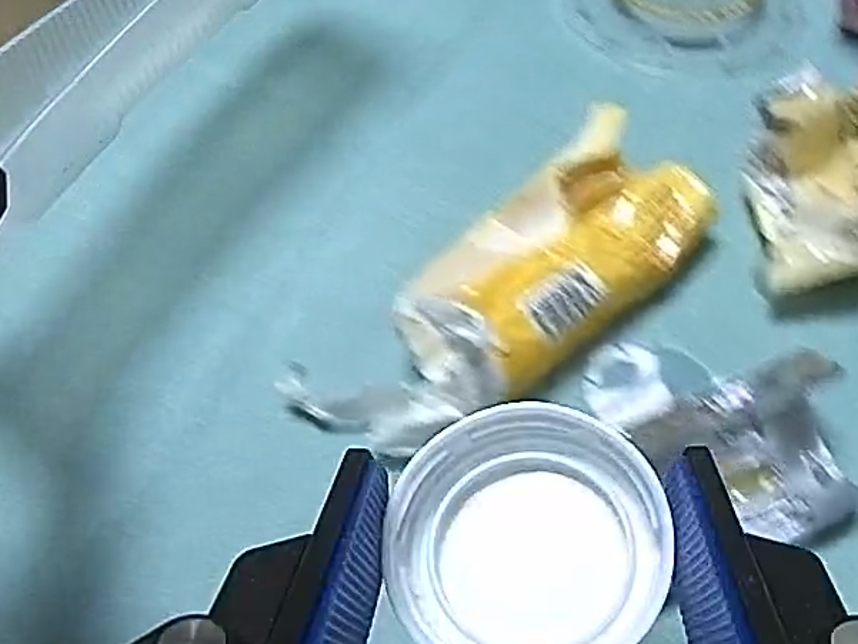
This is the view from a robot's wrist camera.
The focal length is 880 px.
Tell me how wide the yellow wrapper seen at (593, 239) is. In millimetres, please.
42

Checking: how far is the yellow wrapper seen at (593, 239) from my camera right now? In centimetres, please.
21.7

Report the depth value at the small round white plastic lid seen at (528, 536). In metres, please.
0.124

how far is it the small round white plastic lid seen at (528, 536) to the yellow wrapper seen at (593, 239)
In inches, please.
4.1

